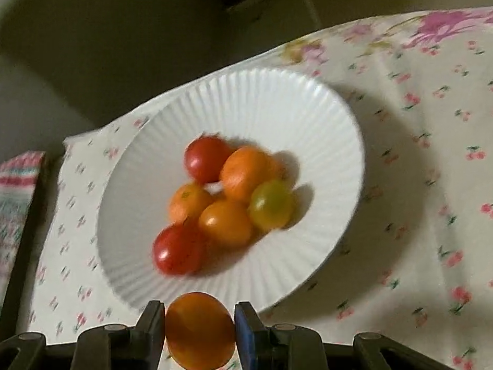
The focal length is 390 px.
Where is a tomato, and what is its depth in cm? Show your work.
Location: (180, 246)
Opposite edges: (152, 250), (206, 247)
Apparent size = sqrt((206 - 152)**2 + (250 - 247)**2) = 54 px
Actual size ~ 3.6 cm
Distance from the camera = focal length * actual size / apparent size = 390 * 3.6 / 54 = 26.0 cm
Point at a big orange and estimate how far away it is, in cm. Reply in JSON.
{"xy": [200, 338], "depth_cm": 13.5}
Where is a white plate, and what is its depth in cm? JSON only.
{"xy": [278, 110], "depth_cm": 28.5}
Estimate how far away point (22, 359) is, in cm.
7.7
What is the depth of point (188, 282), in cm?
26.2
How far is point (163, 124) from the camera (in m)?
0.335
